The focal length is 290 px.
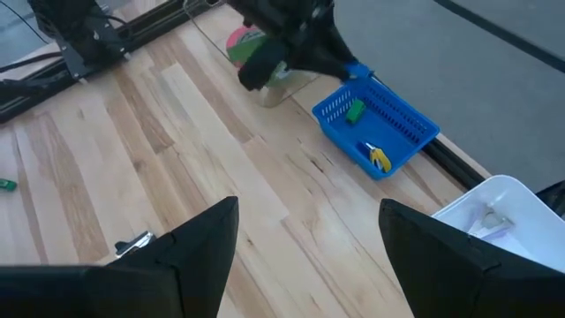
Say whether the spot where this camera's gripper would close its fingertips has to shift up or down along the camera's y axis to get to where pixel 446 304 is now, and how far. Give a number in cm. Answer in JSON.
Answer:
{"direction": "down", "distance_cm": 1.7}

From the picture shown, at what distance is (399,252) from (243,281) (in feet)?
1.154

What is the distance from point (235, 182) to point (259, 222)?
7.9cm

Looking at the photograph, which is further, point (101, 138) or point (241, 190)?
point (101, 138)

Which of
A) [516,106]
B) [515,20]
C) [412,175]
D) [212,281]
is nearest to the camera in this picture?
[212,281]

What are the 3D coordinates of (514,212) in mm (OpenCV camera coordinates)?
(288, 65, 354)

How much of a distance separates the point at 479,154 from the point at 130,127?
4.750 ft

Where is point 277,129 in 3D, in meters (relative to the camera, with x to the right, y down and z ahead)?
(-0.010, -0.054, 0.505)

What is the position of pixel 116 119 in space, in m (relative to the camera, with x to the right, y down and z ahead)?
(-0.330, -0.080, 0.564)

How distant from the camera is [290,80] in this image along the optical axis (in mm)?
529

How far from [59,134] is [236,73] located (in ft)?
1.220

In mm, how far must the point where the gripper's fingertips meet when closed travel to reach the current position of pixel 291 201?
336

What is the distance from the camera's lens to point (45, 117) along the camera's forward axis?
23.35 inches

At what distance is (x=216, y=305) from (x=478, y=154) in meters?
1.563

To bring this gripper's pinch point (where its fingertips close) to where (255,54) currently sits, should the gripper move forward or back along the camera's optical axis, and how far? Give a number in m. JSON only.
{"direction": "forward", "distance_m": 0.194}

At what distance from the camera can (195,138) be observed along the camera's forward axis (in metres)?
0.519

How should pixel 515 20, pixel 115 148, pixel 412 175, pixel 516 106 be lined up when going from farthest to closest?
pixel 515 20 → pixel 516 106 → pixel 115 148 → pixel 412 175

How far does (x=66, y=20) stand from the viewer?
1.763 ft

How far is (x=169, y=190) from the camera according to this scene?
0.478 metres

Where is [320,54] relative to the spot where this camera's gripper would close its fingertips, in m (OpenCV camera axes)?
(0.035, -0.145, 0.232)

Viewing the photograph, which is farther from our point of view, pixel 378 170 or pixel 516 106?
pixel 516 106

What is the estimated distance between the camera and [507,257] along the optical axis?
0.206 feet

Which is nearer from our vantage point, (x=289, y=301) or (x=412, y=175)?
(x=289, y=301)

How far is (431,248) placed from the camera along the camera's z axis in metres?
0.075

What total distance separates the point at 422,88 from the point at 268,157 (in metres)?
1.371

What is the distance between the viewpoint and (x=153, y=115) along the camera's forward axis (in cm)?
55.7

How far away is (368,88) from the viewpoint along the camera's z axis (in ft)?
1.532
